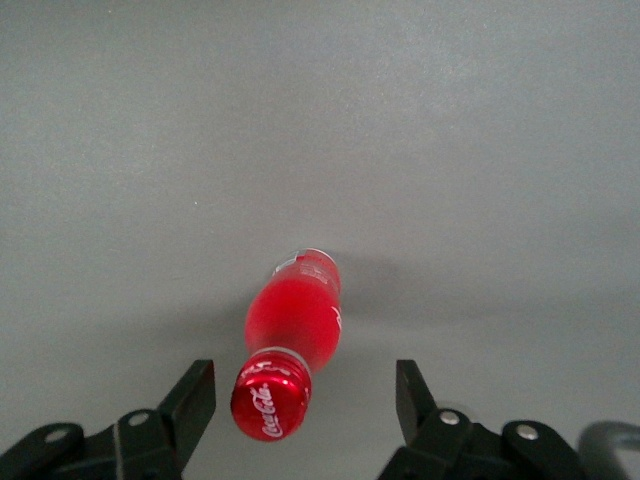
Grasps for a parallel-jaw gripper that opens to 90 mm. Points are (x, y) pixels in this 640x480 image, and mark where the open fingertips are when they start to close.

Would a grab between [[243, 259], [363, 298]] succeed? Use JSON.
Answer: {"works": false, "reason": "misses"}

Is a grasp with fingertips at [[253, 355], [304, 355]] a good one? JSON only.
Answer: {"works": false, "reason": "too_narrow"}

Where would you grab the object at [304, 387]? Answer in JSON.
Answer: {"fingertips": [[220, 349], [337, 381]]}

